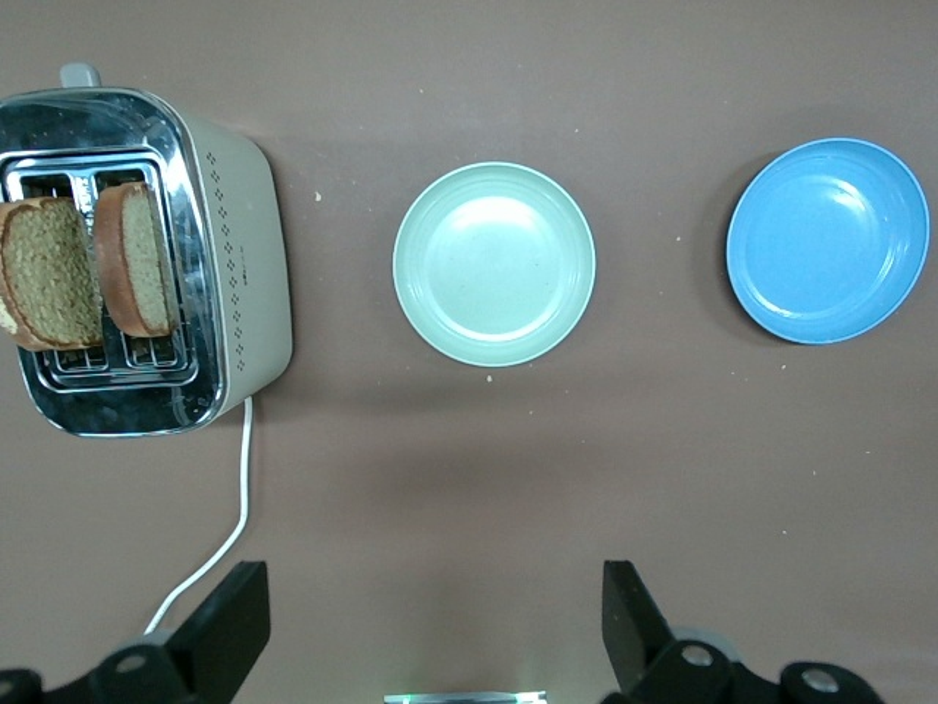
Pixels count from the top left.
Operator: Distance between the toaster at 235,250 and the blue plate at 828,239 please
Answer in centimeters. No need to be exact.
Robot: ~56 cm.
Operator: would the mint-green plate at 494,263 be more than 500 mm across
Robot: No.
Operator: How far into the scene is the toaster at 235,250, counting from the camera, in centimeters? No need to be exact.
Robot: ~45 cm.
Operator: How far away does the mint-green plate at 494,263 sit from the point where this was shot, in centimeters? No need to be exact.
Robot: ~57 cm.
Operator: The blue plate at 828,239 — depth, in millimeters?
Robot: ~564 mm.
